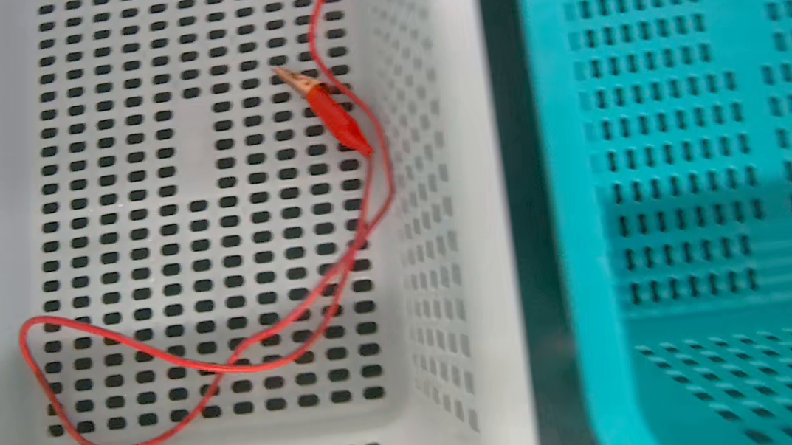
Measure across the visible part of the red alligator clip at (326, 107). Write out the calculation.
Actual size ≈ 5.4 cm
Endpoints: (296, 74), (370, 155)
Size in the image = sqrt((370 - 296)^2 + (155 - 74)^2) = 110 px
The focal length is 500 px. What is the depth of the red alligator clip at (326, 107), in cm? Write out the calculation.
Depth = focal length * actual size / size in the image = 500 * 5.4 / 110 = 24.5 cm
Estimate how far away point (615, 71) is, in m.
0.251
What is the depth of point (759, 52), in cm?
24.4
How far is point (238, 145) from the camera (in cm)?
25.5
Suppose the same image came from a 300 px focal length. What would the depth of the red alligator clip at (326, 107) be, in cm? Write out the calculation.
Depth = focal length * actual size / size in the image = 300 * 5.4 / 110 = 14.7 cm
